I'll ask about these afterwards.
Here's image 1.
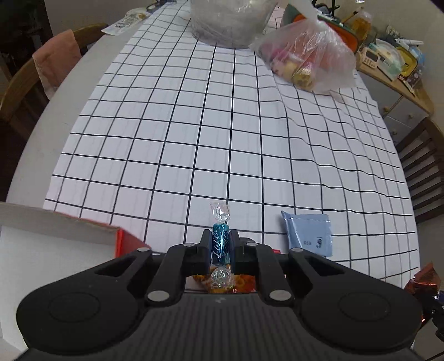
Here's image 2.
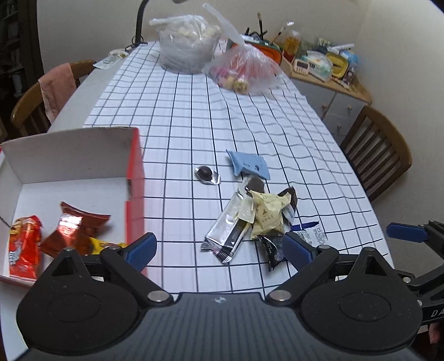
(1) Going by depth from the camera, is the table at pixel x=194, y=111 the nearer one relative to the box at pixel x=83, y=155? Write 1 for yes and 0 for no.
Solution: 0
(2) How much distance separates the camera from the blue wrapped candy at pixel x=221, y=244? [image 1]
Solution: I'd estimate 12.8 cm.
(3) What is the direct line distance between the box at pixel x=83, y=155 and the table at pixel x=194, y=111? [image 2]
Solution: ~29.7 cm
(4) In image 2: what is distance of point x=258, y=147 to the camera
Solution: 44.9 cm.
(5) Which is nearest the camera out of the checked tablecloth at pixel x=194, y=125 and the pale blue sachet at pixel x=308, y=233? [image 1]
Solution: The pale blue sachet is in front.
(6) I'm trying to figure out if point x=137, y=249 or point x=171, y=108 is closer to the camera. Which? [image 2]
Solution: The nearer one is point x=137, y=249.
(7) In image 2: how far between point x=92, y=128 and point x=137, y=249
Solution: The distance is about 22.8 cm.
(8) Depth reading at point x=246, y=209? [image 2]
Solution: Looks like 31.0 cm.
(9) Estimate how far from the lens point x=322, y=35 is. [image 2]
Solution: The depth is 85.6 cm.
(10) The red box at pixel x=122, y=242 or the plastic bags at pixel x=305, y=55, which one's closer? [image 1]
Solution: Going with the red box.
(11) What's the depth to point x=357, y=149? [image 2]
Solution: The depth is 101.0 cm.
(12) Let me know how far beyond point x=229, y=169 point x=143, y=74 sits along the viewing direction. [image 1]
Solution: That's about 6.3 cm.
